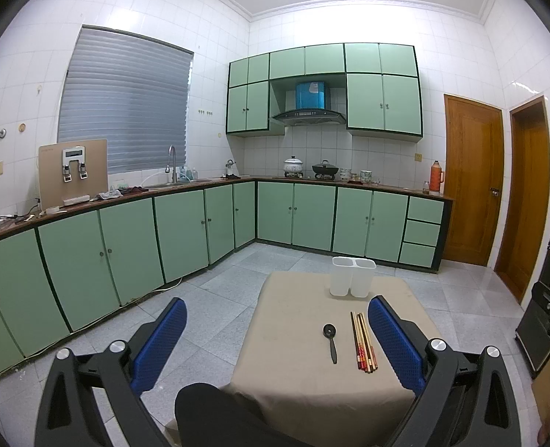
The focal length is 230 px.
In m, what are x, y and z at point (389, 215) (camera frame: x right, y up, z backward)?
(1.105, 0.083, -1.992)

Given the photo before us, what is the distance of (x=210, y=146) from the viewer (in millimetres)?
2582

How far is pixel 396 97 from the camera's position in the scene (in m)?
1.749

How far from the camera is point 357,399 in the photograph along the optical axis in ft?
1.140

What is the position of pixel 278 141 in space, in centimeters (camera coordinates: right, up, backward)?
(5.1, 110.6, -292.2)

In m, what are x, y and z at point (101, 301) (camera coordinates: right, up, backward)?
(-1.136, -0.490, -1.085)

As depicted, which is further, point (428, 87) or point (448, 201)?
point (428, 87)

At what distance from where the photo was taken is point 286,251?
8.192 feet

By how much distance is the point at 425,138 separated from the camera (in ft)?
6.728

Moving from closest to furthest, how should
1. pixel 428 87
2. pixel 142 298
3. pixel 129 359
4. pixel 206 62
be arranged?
pixel 129 359
pixel 142 298
pixel 428 87
pixel 206 62

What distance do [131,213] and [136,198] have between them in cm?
10.6

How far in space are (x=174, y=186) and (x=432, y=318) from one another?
2282mm

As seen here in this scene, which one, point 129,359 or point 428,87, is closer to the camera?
point 129,359

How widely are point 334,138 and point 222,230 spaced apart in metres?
1.717

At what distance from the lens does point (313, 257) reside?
2.355 m

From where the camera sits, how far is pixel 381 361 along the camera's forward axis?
436mm

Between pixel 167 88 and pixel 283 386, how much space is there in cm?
255.2

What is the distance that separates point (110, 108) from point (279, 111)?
198.8 centimetres

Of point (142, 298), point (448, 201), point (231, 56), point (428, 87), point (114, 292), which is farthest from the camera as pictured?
point (231, 56)

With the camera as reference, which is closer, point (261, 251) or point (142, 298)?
point (142, 298)

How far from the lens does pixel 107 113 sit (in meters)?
1.370

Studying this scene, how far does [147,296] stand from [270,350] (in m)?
1.414

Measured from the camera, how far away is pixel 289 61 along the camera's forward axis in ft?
7.045
